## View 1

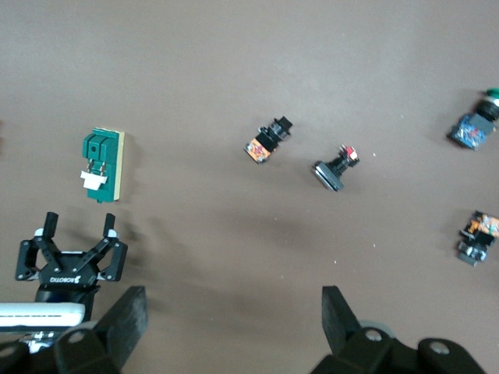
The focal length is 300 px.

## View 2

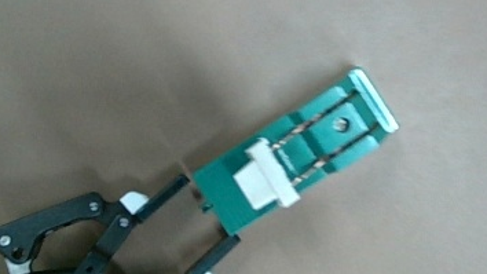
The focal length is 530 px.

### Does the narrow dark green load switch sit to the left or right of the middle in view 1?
Left

